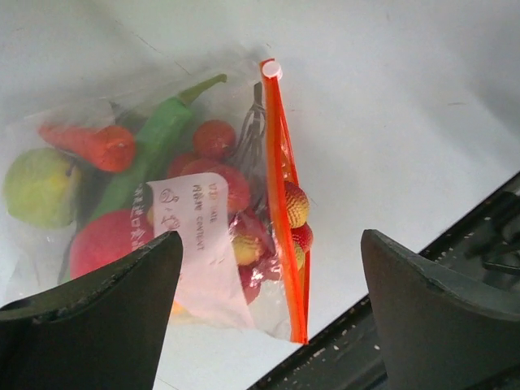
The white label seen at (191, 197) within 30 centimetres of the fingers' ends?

yes

